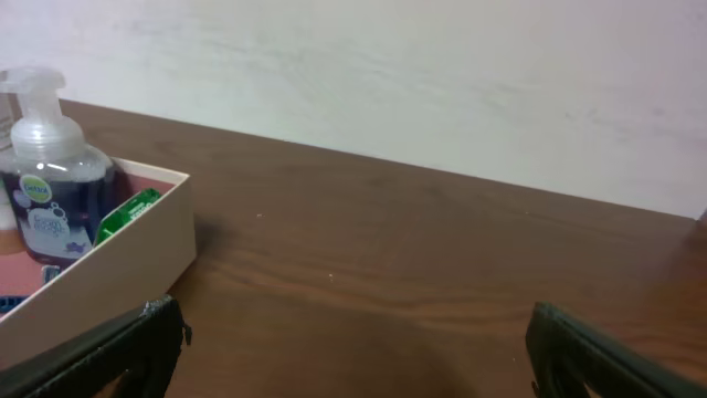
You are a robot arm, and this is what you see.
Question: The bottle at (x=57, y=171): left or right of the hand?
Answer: Going by the photo, left.

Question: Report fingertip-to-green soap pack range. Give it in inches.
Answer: 9.1in in a straight line.

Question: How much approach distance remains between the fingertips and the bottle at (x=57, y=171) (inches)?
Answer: I'd say 6.9in.

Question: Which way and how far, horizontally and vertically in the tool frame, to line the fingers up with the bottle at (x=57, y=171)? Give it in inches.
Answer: Go 8.6in to the left and 0.8in down.

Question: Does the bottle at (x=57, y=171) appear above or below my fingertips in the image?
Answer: In the image, the bottle at (x=57, y=171) is above the fingertips.

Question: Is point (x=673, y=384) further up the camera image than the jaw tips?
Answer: No.

